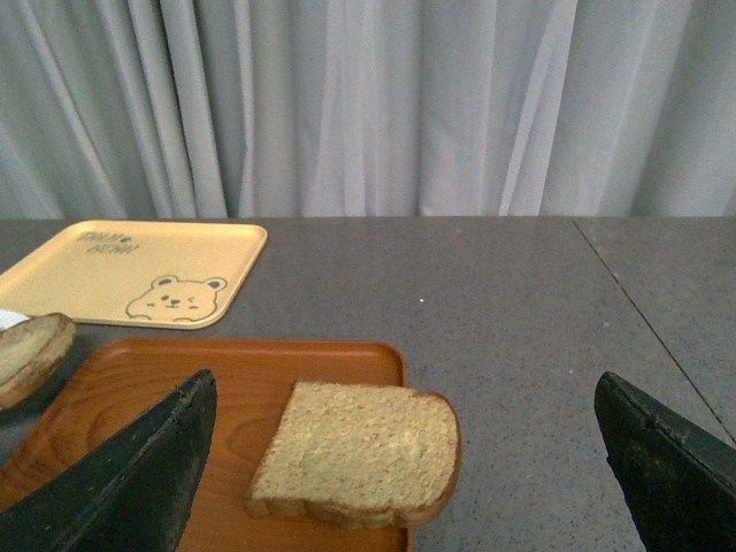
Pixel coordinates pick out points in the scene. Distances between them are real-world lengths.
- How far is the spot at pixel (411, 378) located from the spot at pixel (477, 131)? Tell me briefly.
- Roughly 368 mm in a straight line.
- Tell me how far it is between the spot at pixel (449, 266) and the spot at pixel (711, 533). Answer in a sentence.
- It's about 509 mm.
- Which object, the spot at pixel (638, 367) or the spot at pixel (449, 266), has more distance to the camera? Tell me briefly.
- The spot at pixel (449, 266), by depth.
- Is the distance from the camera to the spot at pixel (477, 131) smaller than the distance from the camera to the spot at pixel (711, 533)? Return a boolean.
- False
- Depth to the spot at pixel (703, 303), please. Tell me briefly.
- Looks like 511 mm.
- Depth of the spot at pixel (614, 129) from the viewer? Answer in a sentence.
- It's about 613 mm away.
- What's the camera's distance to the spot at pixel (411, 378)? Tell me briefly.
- Looks like 423 mm.
